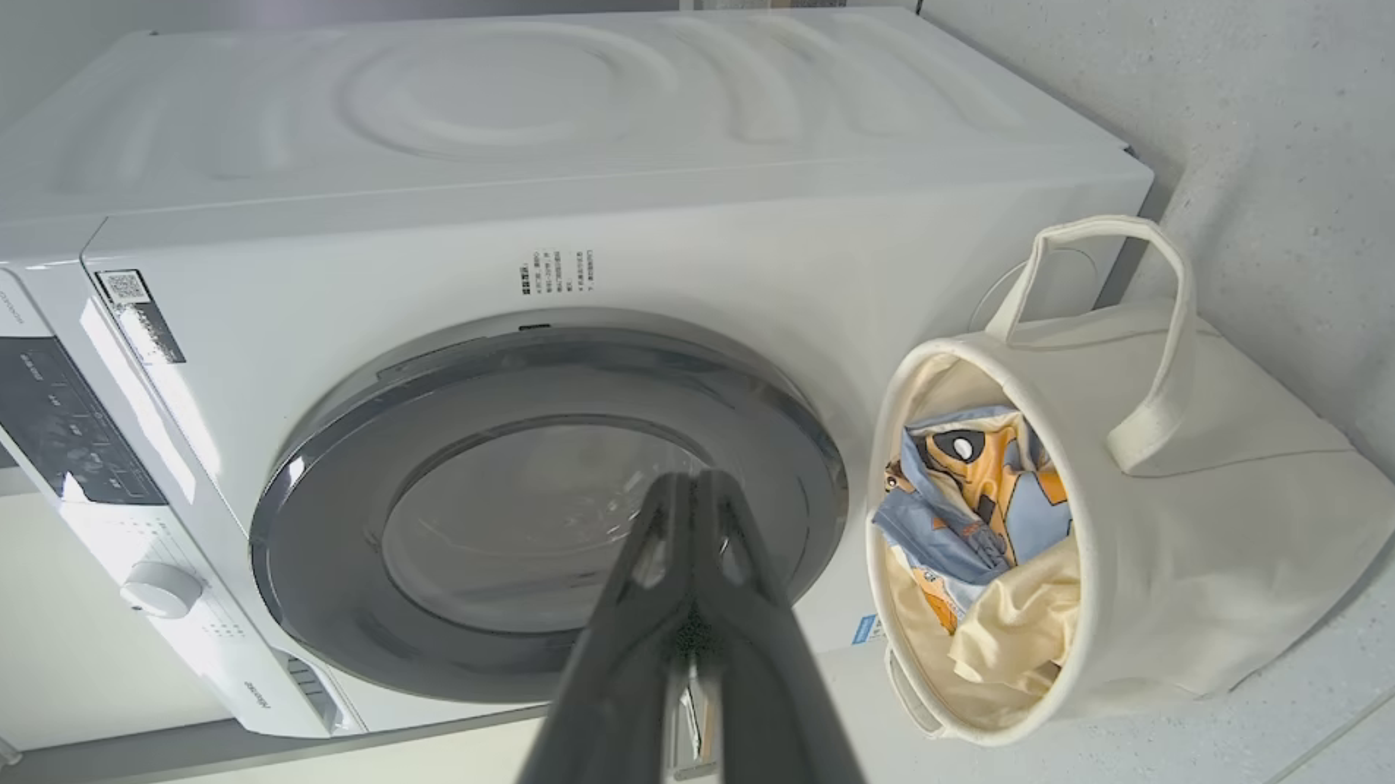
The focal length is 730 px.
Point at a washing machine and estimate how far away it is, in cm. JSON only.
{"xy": [365, 284], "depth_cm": 43.9}
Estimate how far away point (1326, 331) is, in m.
0.460
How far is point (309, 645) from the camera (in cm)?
59.7
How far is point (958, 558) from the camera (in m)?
0.516
